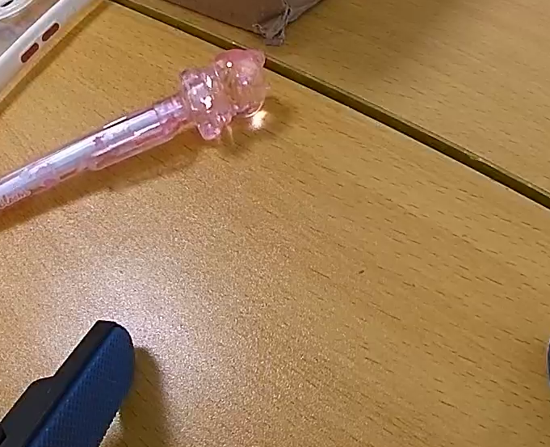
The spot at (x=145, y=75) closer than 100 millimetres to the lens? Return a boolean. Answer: False
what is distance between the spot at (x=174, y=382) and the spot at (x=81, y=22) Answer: 167 millimetres.
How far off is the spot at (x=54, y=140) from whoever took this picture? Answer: 162 millimetres.
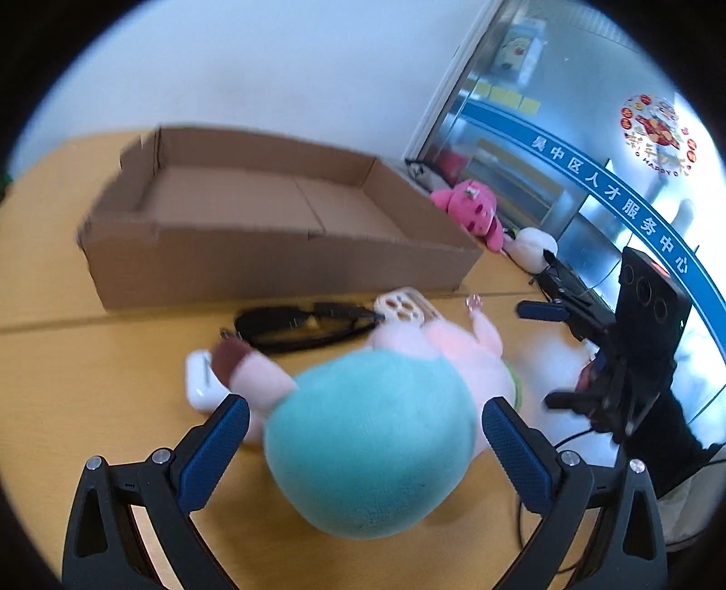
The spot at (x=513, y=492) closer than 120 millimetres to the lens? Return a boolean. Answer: False
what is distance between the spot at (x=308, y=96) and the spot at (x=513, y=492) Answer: 1036 millimetres.
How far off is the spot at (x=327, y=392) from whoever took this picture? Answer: 106 millimetres.
